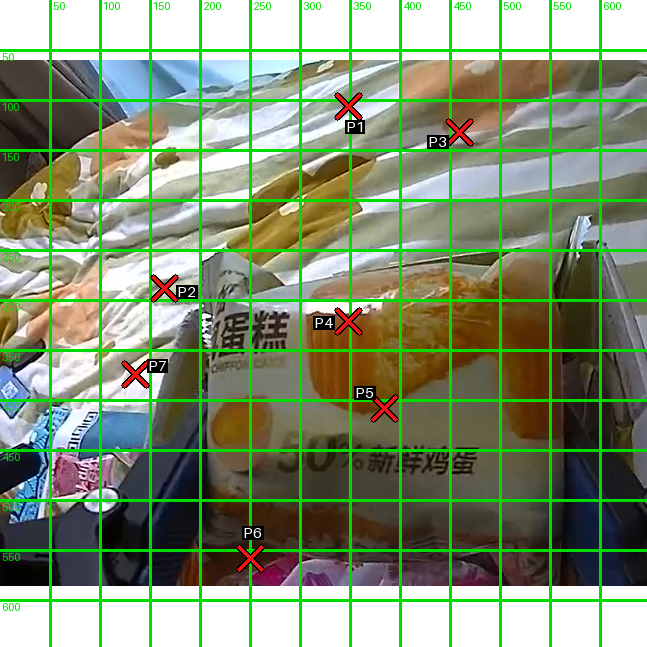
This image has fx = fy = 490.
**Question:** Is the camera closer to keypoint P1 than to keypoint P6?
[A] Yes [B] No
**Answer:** [B] No

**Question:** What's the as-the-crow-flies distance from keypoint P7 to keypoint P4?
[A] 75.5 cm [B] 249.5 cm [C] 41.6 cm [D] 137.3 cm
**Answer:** [A] 75.5 cm

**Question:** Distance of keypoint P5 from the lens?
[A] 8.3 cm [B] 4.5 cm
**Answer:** [A] 8.3 cm

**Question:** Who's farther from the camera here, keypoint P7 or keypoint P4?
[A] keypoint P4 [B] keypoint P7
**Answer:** [B] keypoint P7

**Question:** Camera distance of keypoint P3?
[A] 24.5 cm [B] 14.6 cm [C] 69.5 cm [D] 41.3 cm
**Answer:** [C] 69.5 cm

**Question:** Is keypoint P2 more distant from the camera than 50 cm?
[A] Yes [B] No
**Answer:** [A] Yes

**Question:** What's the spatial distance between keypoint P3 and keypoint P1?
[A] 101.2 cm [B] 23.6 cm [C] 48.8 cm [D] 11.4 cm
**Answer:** [B] 23.6 cm

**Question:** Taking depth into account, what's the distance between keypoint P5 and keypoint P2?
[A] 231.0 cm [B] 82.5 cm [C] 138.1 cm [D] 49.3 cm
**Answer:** [B] 82.5 cm

